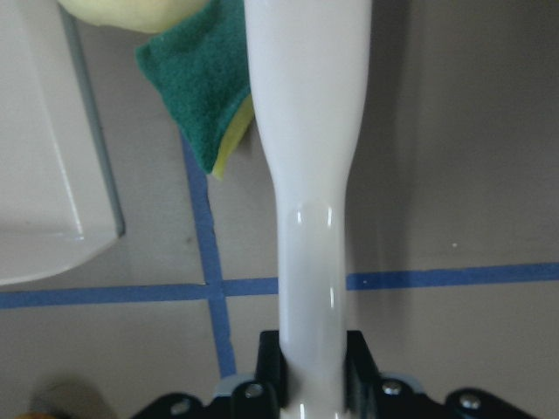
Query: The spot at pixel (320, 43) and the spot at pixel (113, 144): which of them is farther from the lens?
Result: the spot at pixel (113, 144)
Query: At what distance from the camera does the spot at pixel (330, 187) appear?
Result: 0.136 metres
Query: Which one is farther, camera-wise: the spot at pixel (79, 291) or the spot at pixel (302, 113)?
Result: the spot at pixel (79, 291)
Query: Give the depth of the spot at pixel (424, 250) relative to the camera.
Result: 0.203 metres
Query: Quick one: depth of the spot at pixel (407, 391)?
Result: 0.112 metres
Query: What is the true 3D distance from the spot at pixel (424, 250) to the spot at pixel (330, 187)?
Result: 0.090 metres
